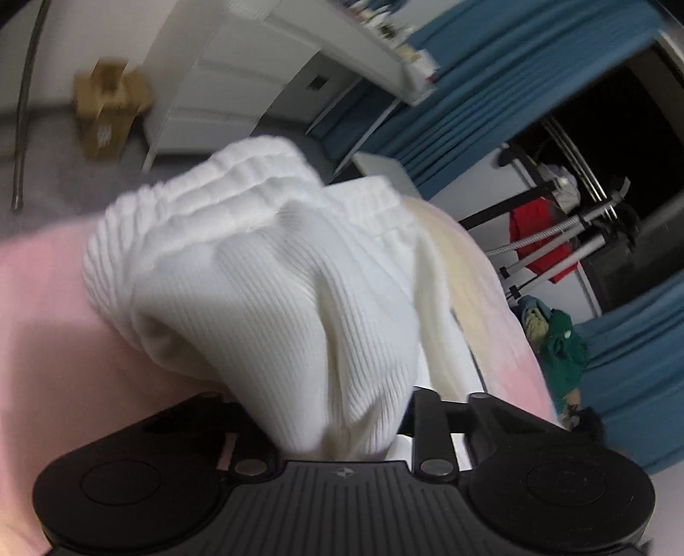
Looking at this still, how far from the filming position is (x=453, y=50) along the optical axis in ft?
4.443

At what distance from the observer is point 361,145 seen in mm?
1721

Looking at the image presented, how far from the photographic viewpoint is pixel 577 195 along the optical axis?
1.704 m

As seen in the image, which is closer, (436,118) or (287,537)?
(287,537)

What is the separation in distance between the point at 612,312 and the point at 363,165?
1.527 metres

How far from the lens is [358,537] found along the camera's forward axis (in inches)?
1.73

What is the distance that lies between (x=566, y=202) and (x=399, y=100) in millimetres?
1312

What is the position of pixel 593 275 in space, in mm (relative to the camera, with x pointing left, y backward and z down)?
(-1420, -1406, -112)

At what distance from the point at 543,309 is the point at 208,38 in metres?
1.749

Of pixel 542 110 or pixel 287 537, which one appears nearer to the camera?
pixel 287 537

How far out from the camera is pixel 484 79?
1.328m

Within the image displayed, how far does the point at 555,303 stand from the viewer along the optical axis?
1.500m

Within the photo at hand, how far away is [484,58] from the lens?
128.5 centimetres

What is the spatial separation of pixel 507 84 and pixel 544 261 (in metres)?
0.998

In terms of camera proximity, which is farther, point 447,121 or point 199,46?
point 447,121

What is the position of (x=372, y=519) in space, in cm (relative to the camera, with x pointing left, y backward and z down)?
(-0.5, -4.8, 4.1)

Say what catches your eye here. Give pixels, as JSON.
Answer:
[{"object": "pink bed", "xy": [38, 299]}, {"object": "bunched white garment", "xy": [273, 274]}]

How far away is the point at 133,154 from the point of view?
948 mm
